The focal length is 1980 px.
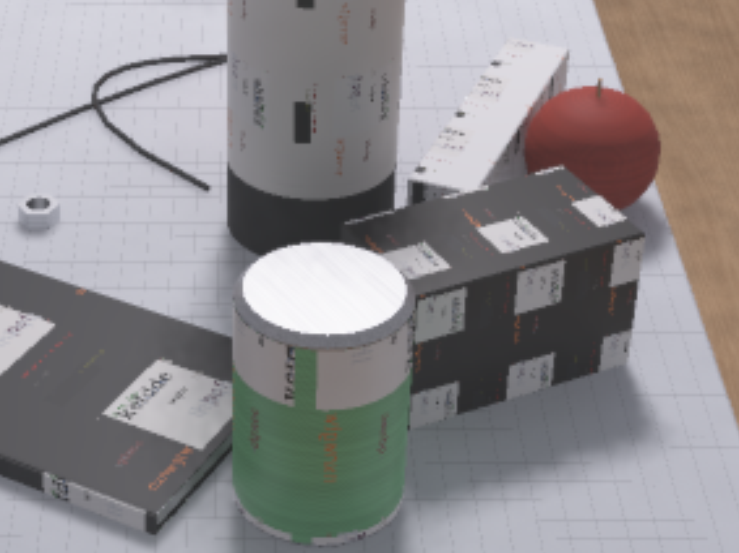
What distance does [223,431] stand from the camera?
2.885 ft

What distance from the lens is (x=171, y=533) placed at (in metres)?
0.838

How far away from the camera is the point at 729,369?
2.131 m

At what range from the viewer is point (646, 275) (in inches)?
40.09

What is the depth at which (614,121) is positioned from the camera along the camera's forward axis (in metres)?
1.026

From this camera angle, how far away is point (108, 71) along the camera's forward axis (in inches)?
46.16
